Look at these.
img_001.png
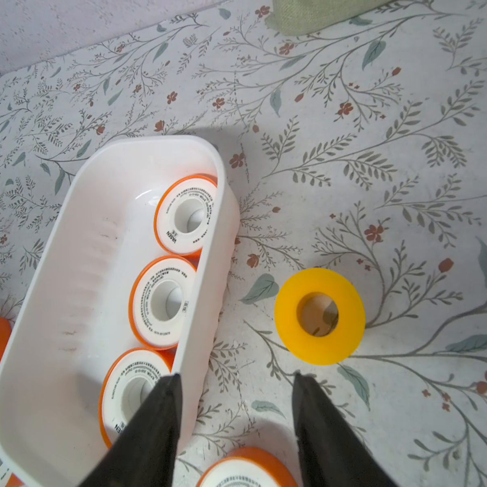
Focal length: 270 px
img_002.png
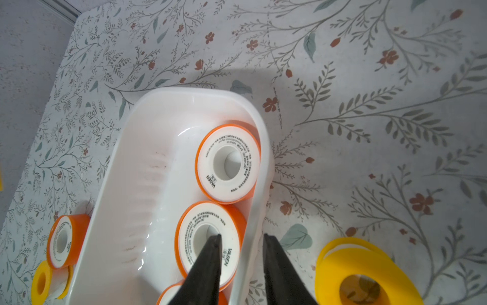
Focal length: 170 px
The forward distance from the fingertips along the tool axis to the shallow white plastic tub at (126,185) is 8.8cm.
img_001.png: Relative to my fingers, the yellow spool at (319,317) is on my right.
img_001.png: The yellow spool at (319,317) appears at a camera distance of 20.4cm.
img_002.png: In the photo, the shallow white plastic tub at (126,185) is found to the left of the gripper.
